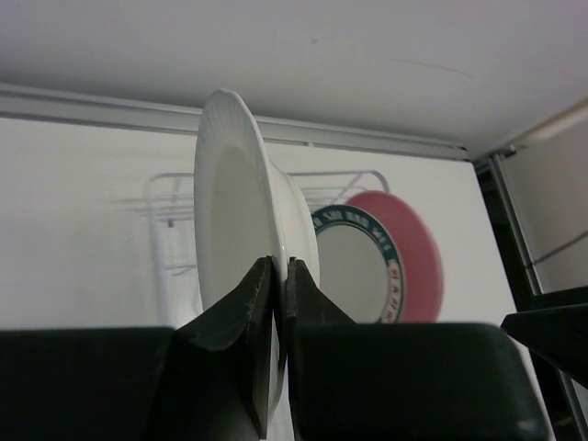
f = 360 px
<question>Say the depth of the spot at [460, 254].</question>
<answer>approximately 0.675 m</answer>
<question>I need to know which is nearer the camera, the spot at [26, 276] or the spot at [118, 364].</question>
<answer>the spot at [118, 364]</answer>
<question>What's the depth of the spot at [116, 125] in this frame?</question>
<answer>approximately 0.479 m</answer>
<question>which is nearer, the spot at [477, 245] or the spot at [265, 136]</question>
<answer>the spot at [265, 136]</answer>
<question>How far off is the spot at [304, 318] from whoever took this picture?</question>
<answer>approximately 0.084 m</answer>
